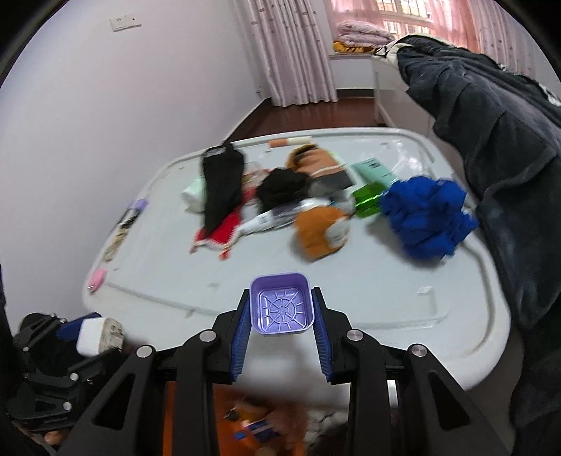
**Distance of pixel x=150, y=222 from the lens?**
0.349 m

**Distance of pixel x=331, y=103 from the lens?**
1.566 m

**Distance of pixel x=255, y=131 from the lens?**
1.461 m

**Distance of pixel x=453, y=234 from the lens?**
0.164 m

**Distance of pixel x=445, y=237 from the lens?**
0.157 m

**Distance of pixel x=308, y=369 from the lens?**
0.156 m

